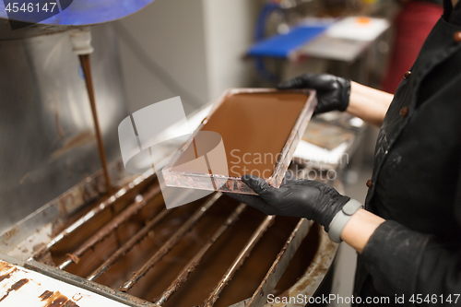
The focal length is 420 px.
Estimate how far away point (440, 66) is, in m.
0.532
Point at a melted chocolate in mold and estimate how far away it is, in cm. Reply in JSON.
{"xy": [254, 129], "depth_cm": 71.4}
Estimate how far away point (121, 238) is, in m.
0.777
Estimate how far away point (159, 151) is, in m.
0.942
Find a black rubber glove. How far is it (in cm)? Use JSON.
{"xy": [294, 199], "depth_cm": 60.6}
